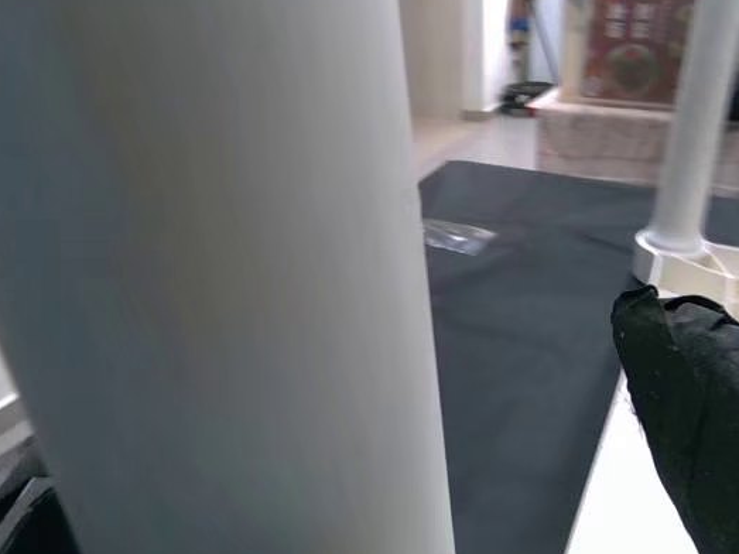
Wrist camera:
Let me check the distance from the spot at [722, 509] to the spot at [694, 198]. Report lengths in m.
0.465 m.
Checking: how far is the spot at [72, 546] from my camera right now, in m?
0.070 m.
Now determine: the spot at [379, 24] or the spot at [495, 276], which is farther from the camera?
The spot at [495, 276].
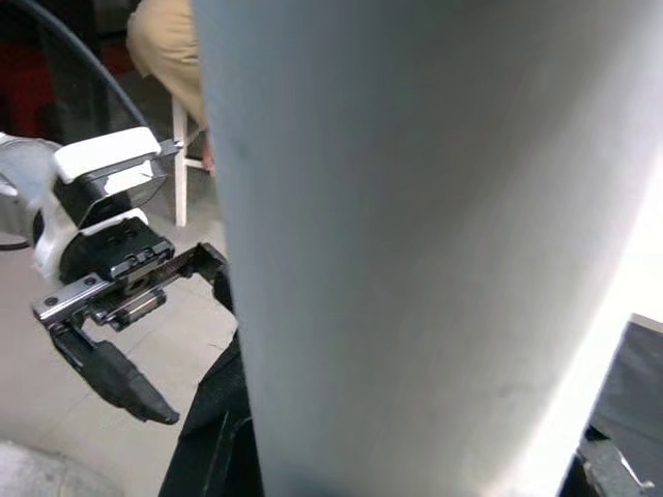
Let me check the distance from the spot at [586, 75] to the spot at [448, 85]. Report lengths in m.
0.012 m.
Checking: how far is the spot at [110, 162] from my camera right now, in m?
0.188 m.
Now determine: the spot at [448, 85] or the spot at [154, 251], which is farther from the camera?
The spot at [154, 251].
